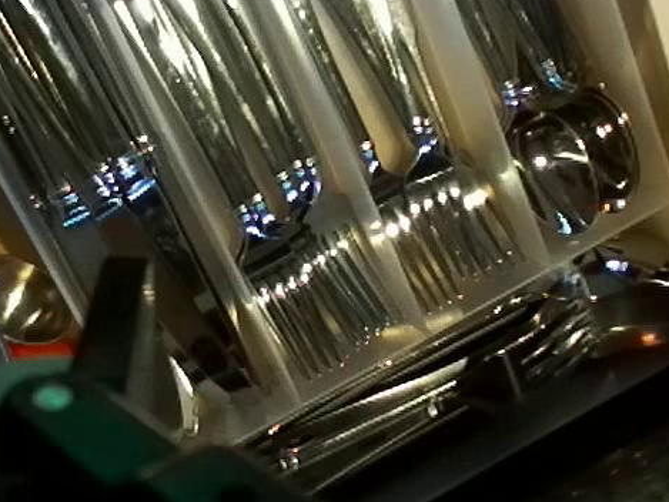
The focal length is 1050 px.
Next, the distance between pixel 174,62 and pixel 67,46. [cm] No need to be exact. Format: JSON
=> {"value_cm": 5}
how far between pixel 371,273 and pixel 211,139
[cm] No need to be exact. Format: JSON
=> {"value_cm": 10}
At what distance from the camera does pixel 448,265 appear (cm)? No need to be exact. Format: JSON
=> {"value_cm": 52}
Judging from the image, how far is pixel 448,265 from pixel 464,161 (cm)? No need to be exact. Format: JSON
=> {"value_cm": 5}
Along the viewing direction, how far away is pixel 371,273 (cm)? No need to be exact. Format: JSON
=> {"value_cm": 51}
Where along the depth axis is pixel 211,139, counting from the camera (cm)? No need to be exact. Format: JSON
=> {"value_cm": 48}
